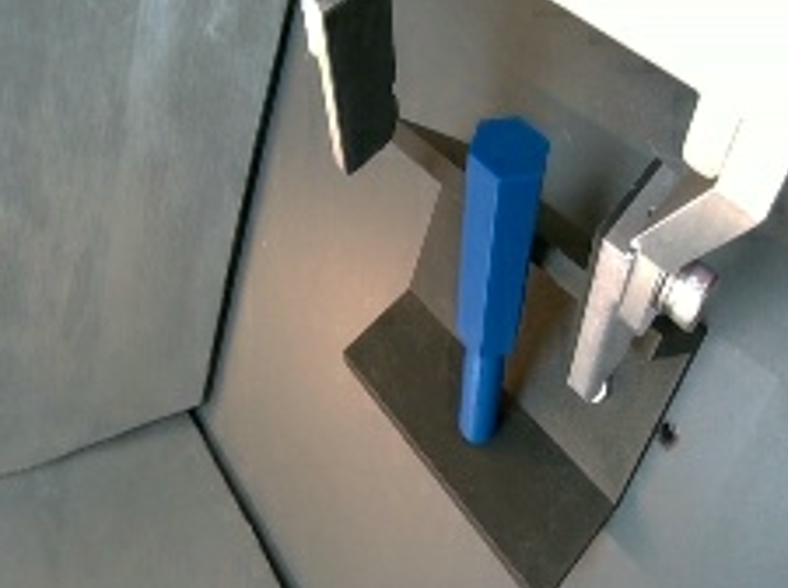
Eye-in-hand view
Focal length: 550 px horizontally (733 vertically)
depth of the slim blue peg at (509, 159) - 141 millimeters
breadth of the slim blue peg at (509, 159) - 20 millimeters
